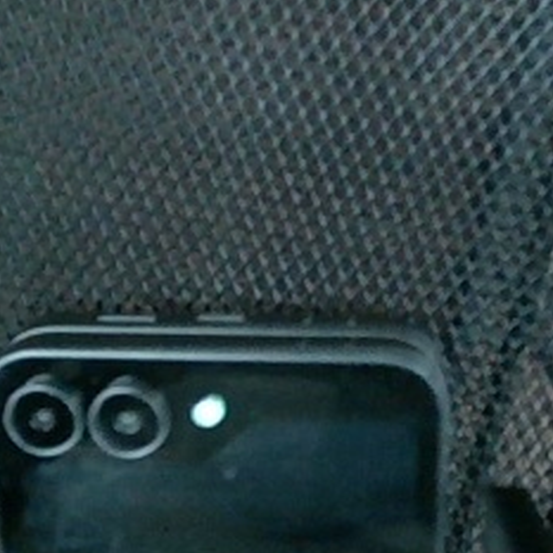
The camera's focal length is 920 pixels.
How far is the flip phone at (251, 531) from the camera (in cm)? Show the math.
True size ≈ 7.1 cm
Opposite edges: (3, 531), (445, 531)
Size in pixels = 445 - 3 = 442 px
Distance = focal length · true size / size in pixels = 920 · 7.1 / 442 = 14.8 cm
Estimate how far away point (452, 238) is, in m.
0.276
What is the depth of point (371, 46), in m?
0.265
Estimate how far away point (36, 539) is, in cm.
14.8
